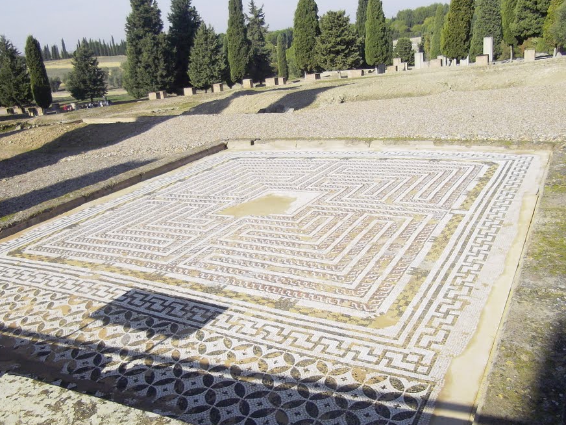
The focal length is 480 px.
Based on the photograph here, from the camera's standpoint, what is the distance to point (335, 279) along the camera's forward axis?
118 inches

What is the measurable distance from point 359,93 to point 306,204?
33.9ft

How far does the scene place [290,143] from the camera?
7.36 metres

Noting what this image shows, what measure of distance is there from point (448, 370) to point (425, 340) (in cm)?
24

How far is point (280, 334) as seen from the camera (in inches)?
96.4

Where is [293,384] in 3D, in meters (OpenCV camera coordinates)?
(0.05, 0.75, 2.07)

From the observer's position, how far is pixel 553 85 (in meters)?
10.8

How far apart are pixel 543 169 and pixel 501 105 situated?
4.93 meters

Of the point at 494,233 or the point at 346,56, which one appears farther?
the point at 346,56

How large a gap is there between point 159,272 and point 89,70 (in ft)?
89.2

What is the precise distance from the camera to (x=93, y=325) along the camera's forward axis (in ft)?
8.90

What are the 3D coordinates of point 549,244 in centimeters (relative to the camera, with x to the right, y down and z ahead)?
(169, 20, 298)

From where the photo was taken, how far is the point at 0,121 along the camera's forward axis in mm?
21118

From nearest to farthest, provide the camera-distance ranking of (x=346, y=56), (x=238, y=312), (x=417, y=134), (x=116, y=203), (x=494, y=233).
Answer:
(x=238, y=312) < (x=494, y=233) < (x=116, y=203) < (x=417, y=134) < (x=346, y=56)

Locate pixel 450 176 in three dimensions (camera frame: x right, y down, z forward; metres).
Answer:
(1.74, -0.37, 4.92)

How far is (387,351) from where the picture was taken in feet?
7.33

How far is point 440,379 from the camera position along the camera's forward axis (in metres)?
2.01

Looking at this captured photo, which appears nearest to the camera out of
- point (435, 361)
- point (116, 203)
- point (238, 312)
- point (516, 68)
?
point (435, 361)

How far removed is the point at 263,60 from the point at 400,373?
26.3m

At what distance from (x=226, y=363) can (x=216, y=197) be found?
298cm

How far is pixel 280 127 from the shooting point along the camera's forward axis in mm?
9651

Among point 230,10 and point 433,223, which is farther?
point 230,10
